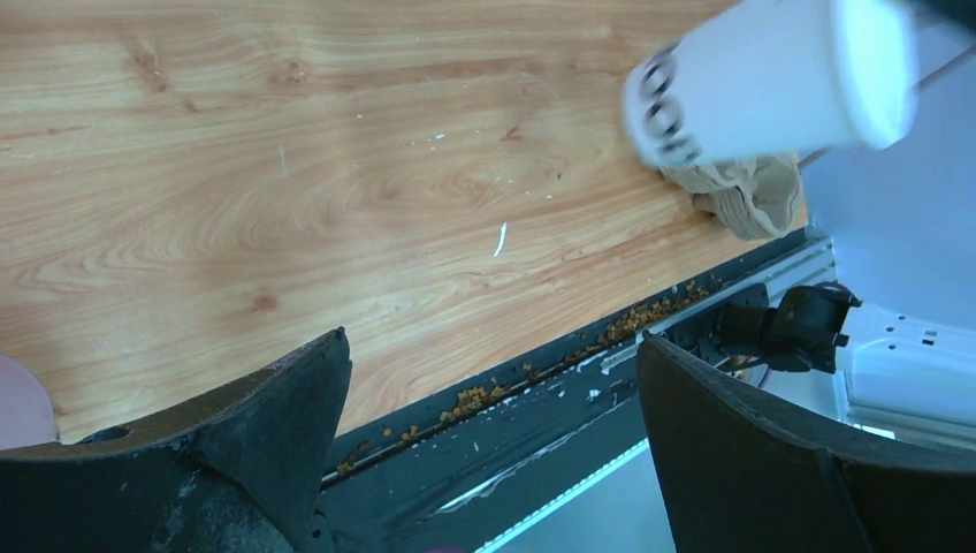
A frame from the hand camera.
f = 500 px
how far is the white cup @ (787, 77) in front of gripper along the direction its pointing
[A] 7.4 cm
[B] 11.0 cm
-> B
By how much, and which way, is the white cup @ (787, 77) off to the side of the gripper?
[A] right by 11.9 cm
[B] left by 11.9 cm
-> A
